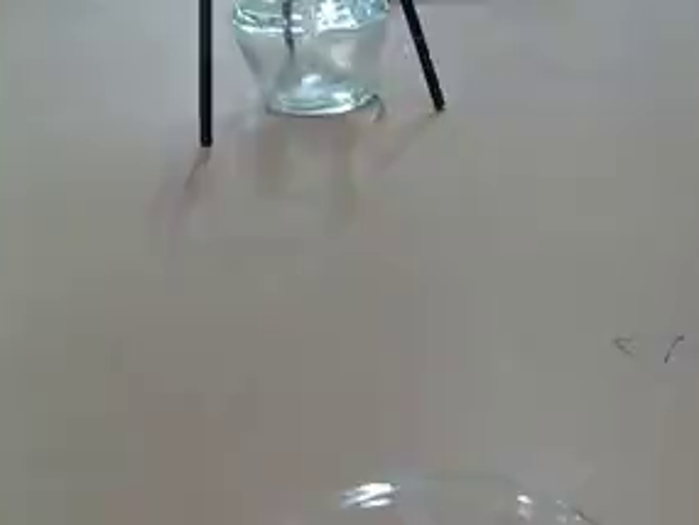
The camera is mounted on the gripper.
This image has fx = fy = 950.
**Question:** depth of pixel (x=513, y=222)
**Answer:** 37.1 centimeters

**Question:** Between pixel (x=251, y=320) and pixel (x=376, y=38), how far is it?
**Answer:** 20.8 centimeters

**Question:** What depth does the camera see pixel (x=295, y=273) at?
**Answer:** 35.4 centimeters

